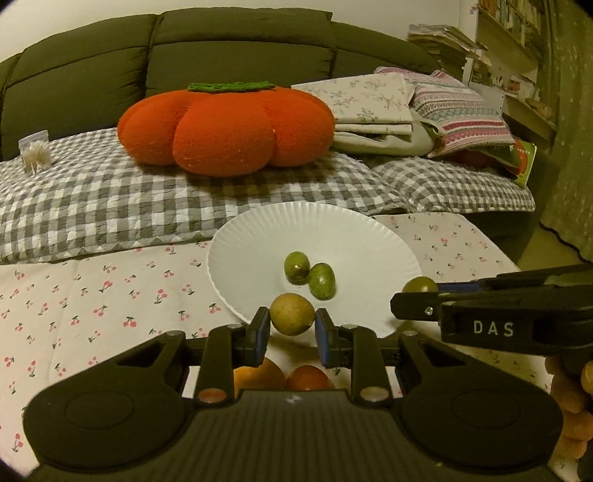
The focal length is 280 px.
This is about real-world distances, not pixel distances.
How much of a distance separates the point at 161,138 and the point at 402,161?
1.558 feet

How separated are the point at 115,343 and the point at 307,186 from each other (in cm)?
31.2

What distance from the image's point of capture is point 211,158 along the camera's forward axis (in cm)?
30.1

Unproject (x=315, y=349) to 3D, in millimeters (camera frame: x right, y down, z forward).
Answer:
(19, 85, 223)

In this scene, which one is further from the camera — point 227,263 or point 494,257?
point 494,257

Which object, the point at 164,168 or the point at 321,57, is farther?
the point at 321,57

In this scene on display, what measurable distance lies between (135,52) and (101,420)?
92.5cm

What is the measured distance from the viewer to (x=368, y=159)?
60.3 cm

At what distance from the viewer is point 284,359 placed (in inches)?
8.43

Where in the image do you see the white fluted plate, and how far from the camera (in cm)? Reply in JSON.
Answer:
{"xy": [255, 244], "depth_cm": 29.9}

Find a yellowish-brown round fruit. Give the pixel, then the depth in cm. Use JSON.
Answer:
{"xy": [292, 313], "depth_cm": 14.3}

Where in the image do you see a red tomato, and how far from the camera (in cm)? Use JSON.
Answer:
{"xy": [308, 376], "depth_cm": 17.5}

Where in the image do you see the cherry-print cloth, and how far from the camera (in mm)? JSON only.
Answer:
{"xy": [93, 289], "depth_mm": 243}

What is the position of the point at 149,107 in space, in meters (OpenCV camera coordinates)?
(-0.196, -0.194, 0.304)

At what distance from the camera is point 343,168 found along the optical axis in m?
0.448

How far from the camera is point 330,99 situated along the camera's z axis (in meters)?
0.590

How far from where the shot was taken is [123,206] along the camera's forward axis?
294mm

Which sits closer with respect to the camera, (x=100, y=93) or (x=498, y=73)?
(x=100, y=93)

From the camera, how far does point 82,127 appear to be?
1.871 feet

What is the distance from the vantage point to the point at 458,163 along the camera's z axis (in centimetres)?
60.5

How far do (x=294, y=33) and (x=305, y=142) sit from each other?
0.620 metres
